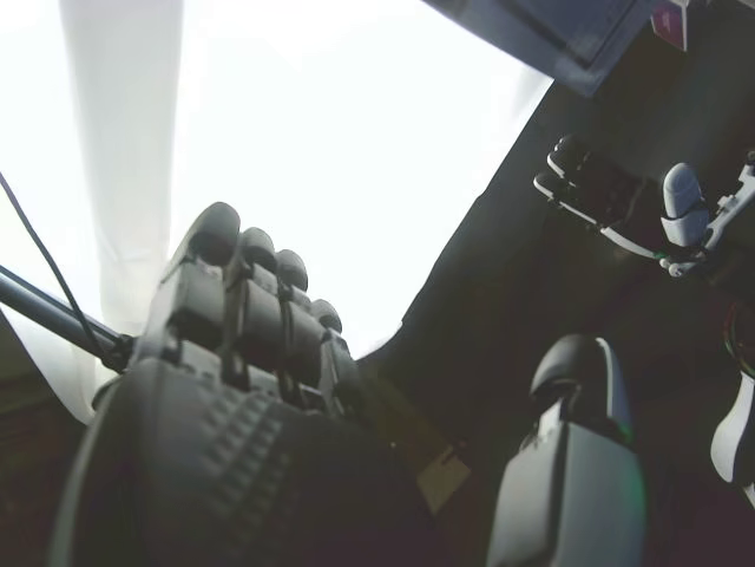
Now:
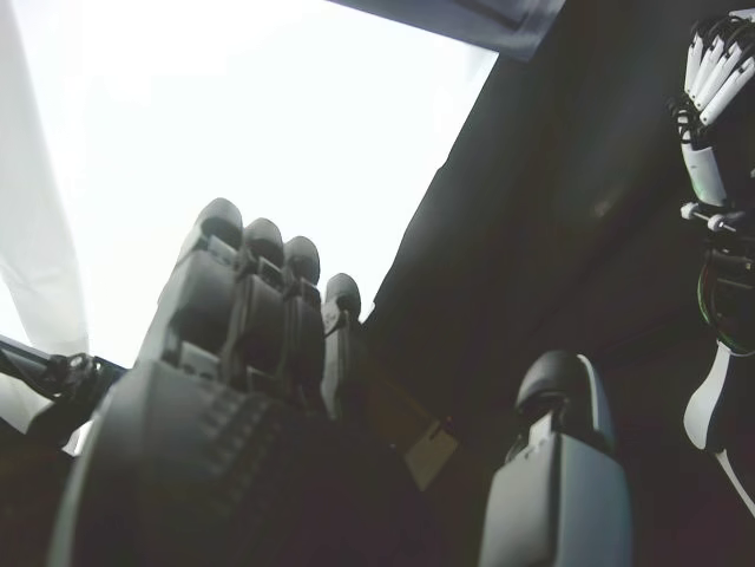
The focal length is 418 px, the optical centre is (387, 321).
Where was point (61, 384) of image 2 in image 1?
[128, 362]
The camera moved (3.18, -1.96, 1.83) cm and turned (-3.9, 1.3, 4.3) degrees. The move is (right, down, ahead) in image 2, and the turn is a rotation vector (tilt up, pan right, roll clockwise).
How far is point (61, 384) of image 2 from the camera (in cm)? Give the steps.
Match in image 1: (128, 362)
Lens distortion: too large to triangulate
Depth ~ 27.9 cm
